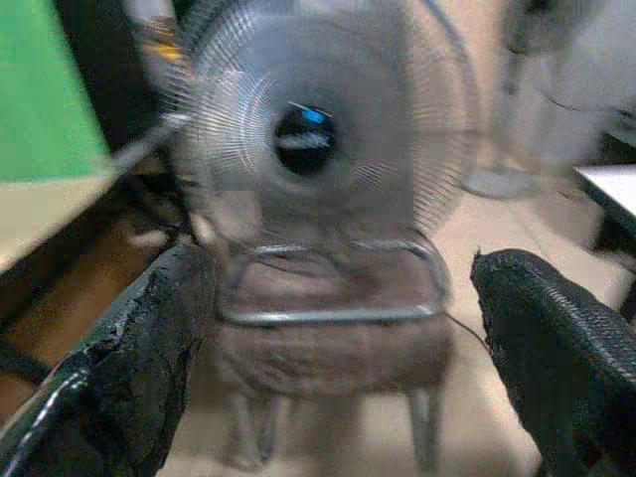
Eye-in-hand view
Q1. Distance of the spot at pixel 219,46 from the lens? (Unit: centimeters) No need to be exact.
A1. ~53 centimeters

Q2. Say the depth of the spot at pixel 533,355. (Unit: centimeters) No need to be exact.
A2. ~8 centimeters

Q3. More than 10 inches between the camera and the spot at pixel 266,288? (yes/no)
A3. yes

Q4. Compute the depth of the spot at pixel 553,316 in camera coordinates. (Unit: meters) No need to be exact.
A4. ~0.07 meters

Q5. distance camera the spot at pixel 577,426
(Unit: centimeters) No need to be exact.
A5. ~7 centimeters

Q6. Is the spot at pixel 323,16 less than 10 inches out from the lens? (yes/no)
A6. no

